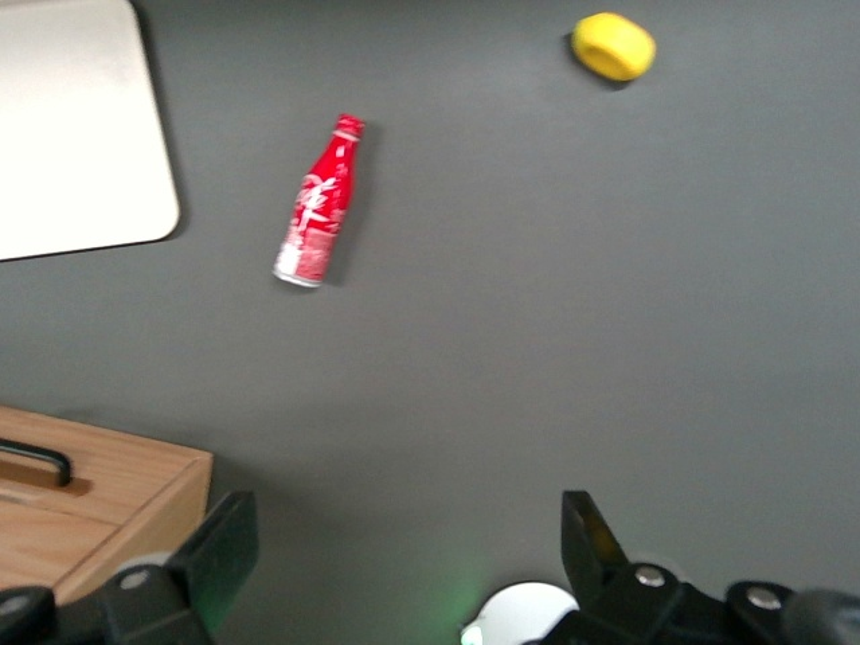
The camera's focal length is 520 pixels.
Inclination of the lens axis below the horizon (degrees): 78
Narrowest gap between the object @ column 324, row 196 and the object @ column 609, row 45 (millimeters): 236
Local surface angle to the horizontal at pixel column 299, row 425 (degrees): 0
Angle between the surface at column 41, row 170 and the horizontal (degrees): 0
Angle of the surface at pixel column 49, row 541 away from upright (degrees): 7
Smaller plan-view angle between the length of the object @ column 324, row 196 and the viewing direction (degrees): 20
